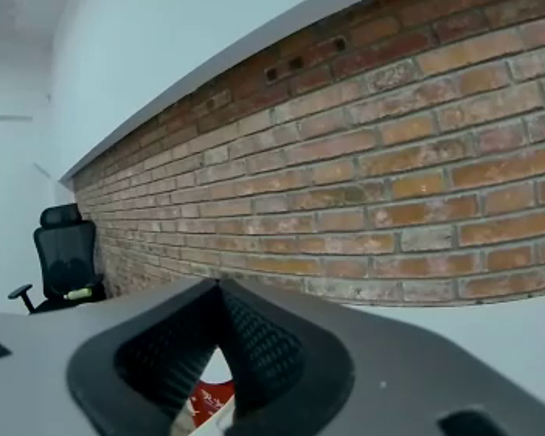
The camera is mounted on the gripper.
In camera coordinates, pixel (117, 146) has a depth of 1095 millimetres.
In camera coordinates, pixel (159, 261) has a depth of 1048 millimetres.
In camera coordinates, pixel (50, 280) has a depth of 1281 millimetres.
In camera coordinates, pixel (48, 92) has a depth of 1544 millimetres.
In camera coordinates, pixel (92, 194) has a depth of 1463 millimetres.
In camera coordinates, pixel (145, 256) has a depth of 1121 millimetres.
